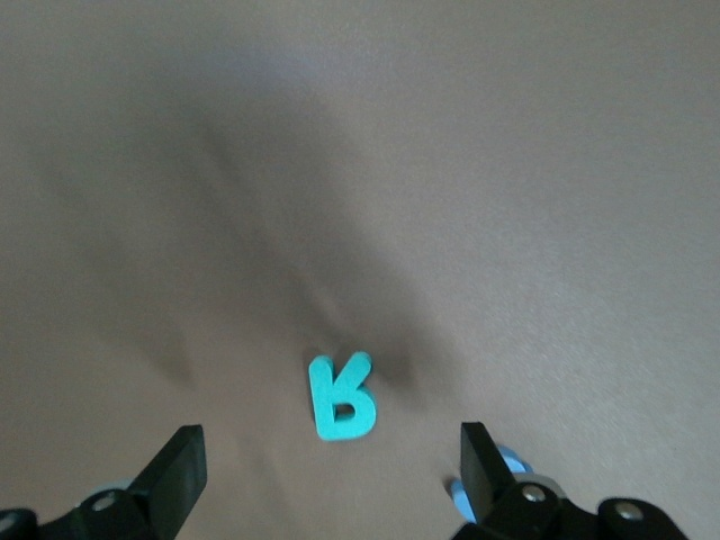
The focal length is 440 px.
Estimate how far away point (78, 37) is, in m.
0.18
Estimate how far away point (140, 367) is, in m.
0.19
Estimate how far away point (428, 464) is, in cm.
18.6
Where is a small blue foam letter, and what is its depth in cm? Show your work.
Location: (331, 393)
Opposite edges: (312, 400), (371, 393)
Span in the image = √((371 - 312)² + (400 - 393)²) = 59 px
True span ≈ 2.4 cm
Distance = focal length × true span / span in the image = 440 × 2.4 / 59 = 17.9 cm
